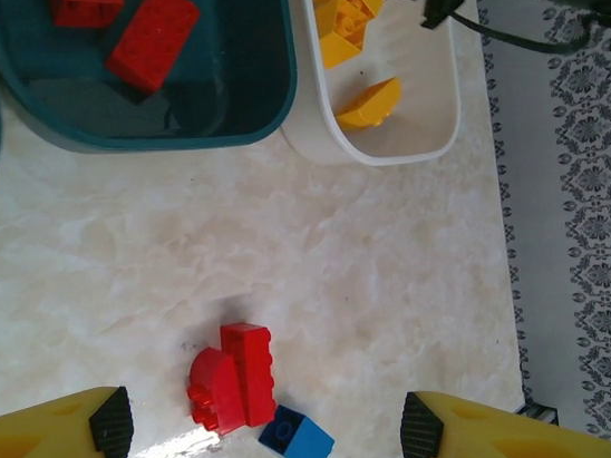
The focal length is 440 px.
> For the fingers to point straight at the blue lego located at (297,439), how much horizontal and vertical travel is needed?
21 mm to the right and 180 mm down in the gripper's frame.
